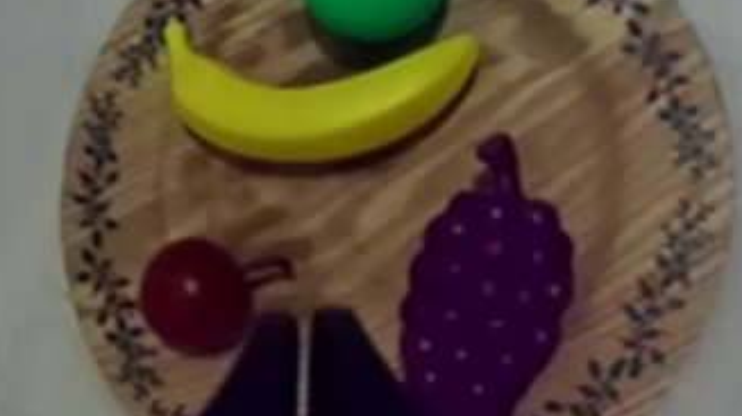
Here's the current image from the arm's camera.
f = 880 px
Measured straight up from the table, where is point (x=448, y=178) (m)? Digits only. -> 0.000
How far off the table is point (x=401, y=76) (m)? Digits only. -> 0.035
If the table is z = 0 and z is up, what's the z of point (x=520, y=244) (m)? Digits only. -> 0.050
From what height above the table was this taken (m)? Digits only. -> 0.398
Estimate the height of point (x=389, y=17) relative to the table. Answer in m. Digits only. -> 0.039
